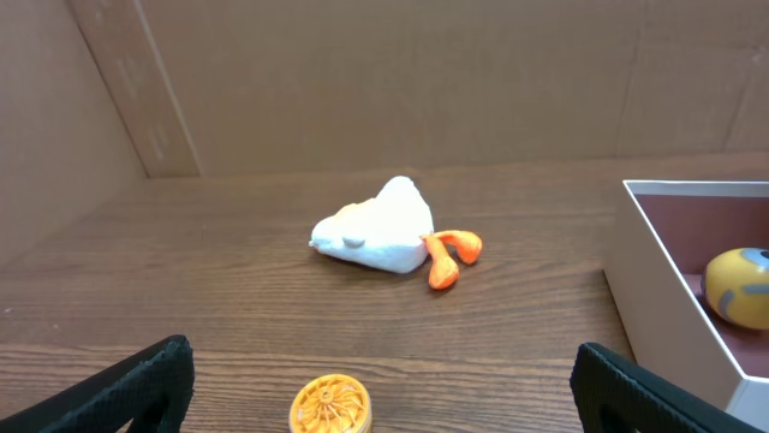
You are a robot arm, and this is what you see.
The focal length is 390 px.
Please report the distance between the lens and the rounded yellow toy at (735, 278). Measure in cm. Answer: 27.2 cm
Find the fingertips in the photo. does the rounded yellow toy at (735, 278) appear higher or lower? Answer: Higher
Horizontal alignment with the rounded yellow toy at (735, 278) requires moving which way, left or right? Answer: Right
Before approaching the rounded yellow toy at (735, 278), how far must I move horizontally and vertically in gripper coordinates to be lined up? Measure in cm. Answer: 24.7 cm right; 8.6 cm down
